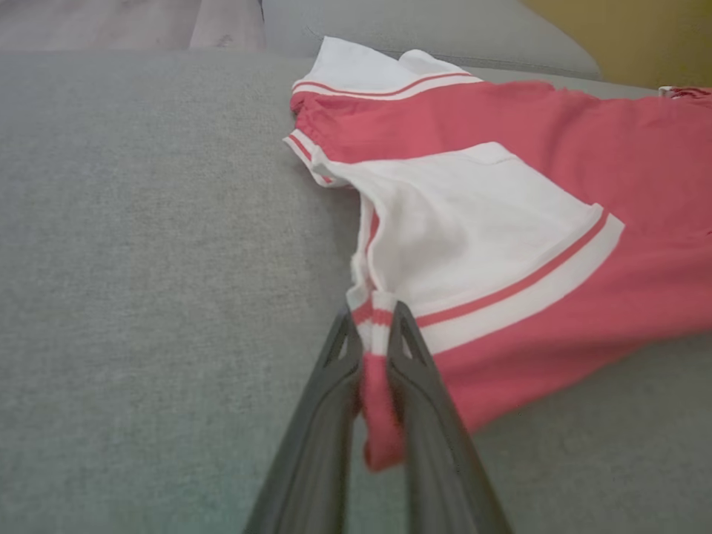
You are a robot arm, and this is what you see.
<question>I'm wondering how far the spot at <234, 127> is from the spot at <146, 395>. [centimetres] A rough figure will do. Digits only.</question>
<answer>16</answer>
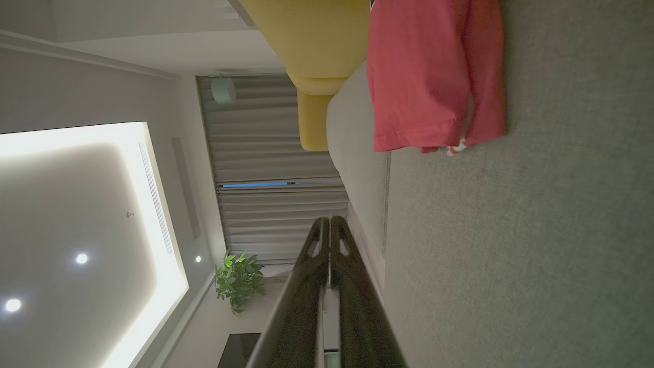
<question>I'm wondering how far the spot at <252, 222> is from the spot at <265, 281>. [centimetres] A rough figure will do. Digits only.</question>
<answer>98</answer>
